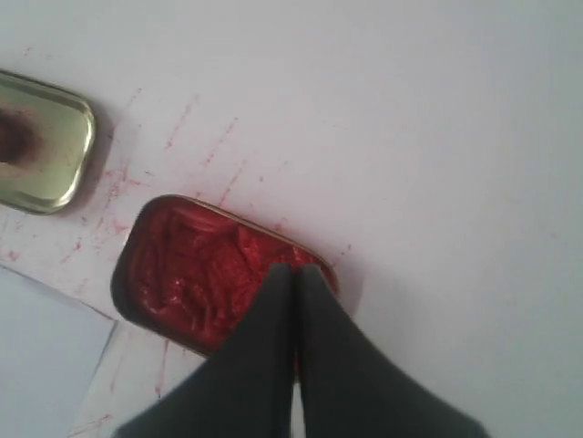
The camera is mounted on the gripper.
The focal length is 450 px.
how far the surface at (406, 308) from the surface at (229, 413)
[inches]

Best guess: 9.1 inches.

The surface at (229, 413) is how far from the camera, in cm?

The depth is 6.3 centimeters.

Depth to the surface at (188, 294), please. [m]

Looks like 0.278 meters.

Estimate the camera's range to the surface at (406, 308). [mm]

I'd estimate 278 millimeters.

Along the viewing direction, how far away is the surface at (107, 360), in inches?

11.4 inches, roughly.

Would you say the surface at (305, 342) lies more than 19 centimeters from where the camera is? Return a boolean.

False

